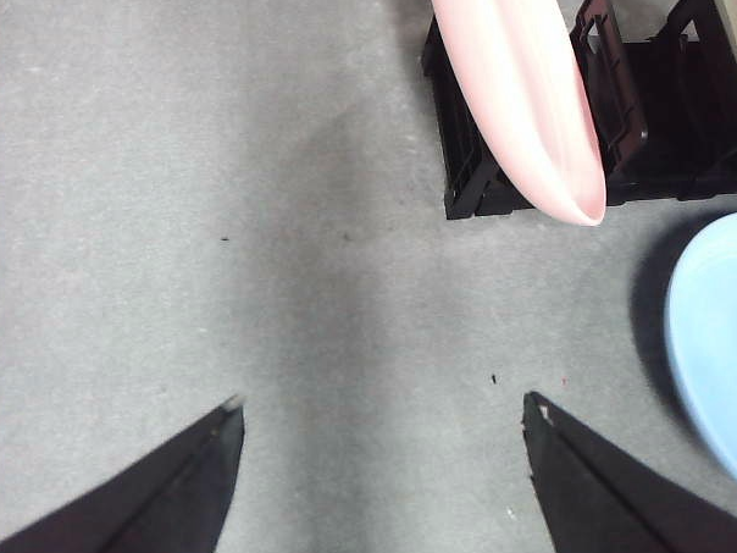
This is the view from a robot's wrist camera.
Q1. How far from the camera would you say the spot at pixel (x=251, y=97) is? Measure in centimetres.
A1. about 36.3 centimeters

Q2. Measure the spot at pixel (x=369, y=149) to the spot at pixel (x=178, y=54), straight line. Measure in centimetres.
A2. about 13.9 centimeters

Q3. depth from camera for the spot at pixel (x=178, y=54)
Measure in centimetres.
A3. about 36.7 centimeters

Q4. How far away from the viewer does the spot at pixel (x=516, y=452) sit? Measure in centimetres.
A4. about 31.1 centimeters

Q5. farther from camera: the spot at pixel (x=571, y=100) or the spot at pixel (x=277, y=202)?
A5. the spot at pixel (x=277, y=202)

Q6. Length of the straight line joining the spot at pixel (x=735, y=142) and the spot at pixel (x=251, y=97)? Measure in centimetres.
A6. about 29.0 centimeters

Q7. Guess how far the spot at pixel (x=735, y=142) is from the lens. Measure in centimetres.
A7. about 30.9 centimeters

